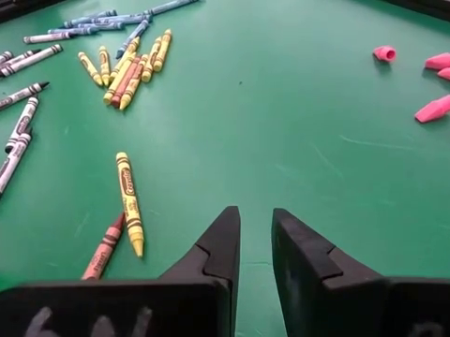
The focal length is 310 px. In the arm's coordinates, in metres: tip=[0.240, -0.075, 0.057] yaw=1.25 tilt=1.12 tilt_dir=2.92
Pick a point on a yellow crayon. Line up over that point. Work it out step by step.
Yellow crayon: pixel (124, 168)
Going straight down, the gripper lands at: (274, 301)
Error right in the image ~ -0.104 m
Error up in the image ~ 0.101 m
Image right, in the arm's axes = (cos(yaw), sin(yaw)) = (cos(1.25), sin(1.25)) = (0.315, 0.949)
Image up, in the arm's axes = (-sin(yaw), cos(yaw)) = (-0.949, 0.315)
Move = error right * image right + error up * image up = -0.104 * (0.315, 0.949) + 0.101 * (-0.949, 0.315) = (-0.129, -0.067) m
Target = tip + move = (0.240, -0.075) + (-0.129, -0.067) = (0.111, -0.142) m
Length of the move = sqrt((-0.129)**2 + (-0.067)**2) = 0.145 m
Lined up before moving (within 0.02 m)? 0.145 >= 0.02, so no
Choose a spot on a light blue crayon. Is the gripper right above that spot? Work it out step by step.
Light blue crayon: pixel (142, 26)
Going straight down, the gripper lands at: (274, 301)
Error right in the image ~ -0.142 m
Error up in the image ~ 0.369 m
Image right, in the arm's axes = (cos(yaw), sin(yaw)) = (cos(1.25), sin(1.25)) = (0.315, 0.949)
Image up, in the arm's axes = (-sin(yaw), cos(yaw)) = (-0.949, 0.315)
Move = error right * image right + error up * image up = -0.142 * (0.315, 0.949) + 0.369 * (-0.949, 0.315) = (-0.395, -0.019) m
Target = tip + move = (0.240, -0.075) + (-0.395, -0.019) = (-0.155, -0.094) m
Length of the move = sqrt((-0.395)**2 + (-0.019)**2) = 0.395 m
Lined up (within 0.02 m)? 0.395 >= 0.02, so no
